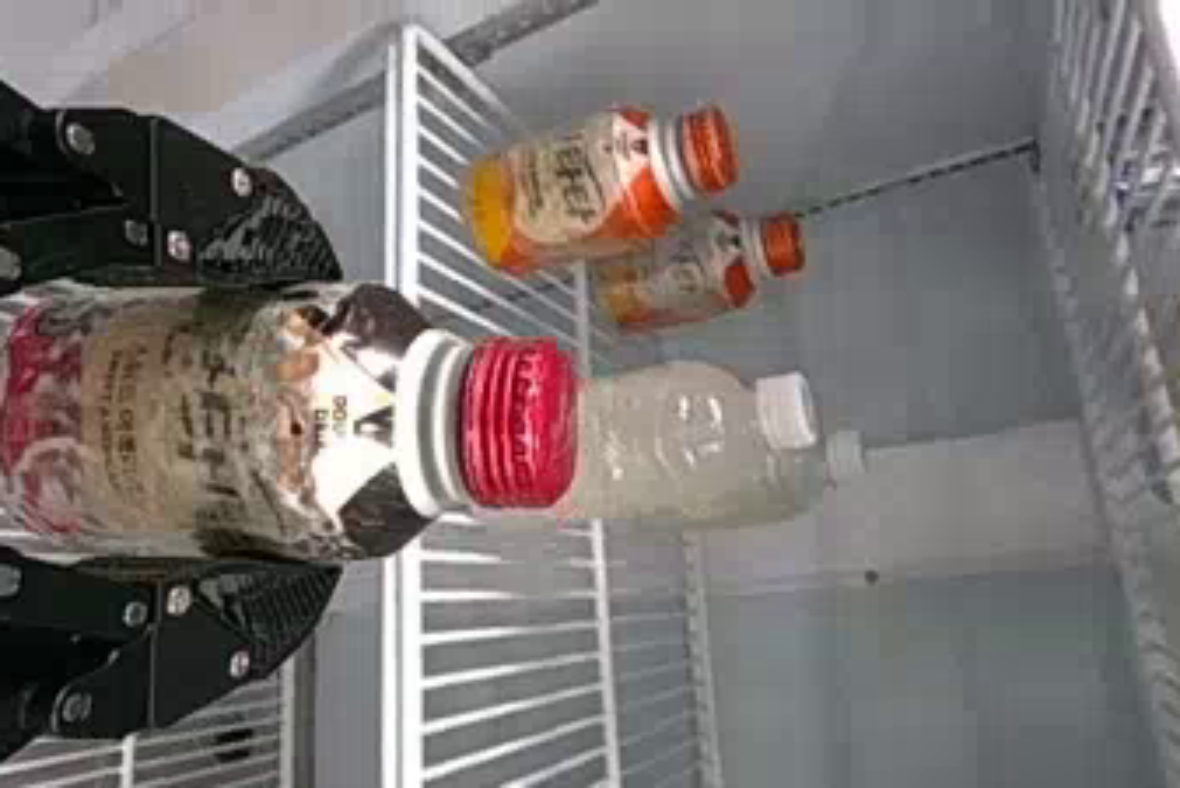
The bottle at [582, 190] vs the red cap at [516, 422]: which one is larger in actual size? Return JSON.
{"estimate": "bottle"}
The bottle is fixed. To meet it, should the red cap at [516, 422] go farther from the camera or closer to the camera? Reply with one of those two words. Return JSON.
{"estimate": "farther"}
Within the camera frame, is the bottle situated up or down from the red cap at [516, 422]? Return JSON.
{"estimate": "up"}
